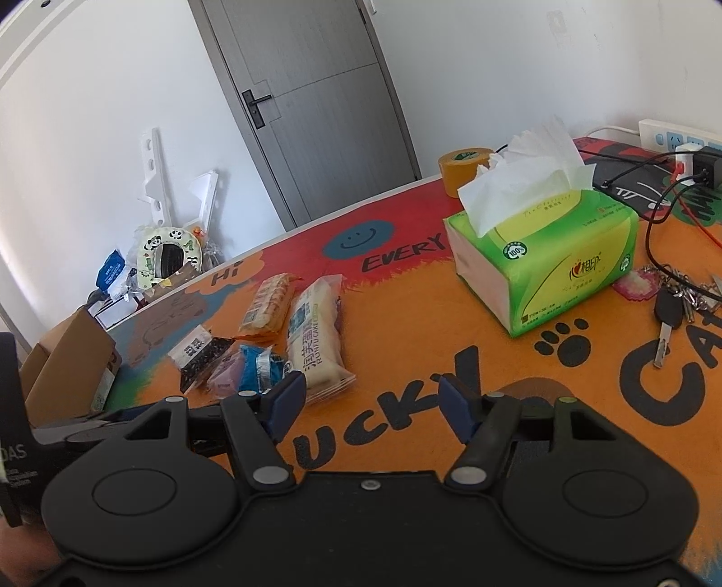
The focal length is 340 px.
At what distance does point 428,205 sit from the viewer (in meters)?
0.434

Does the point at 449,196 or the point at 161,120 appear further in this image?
the point at 161,120

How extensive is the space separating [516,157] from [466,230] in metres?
0.066

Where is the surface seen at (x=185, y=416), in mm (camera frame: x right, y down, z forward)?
(-49, 31, 75)

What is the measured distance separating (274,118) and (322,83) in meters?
0.317

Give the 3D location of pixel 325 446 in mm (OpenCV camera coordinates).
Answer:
(-28, 94, 198)

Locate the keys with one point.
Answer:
(668, 312)

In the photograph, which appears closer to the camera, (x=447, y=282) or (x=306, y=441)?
(x=306, y=441)

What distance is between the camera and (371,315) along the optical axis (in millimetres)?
289

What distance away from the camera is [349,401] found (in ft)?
0.730

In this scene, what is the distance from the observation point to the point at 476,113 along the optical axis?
976 mm

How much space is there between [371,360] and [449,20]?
110.4 centimetres

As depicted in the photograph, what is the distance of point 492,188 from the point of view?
0.213 m

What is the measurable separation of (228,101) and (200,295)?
1503 mm

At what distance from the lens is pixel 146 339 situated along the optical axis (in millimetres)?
408

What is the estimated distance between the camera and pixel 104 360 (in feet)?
1.070

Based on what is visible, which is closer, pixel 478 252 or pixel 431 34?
pixel 478 252

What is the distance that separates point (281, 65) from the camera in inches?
55.37
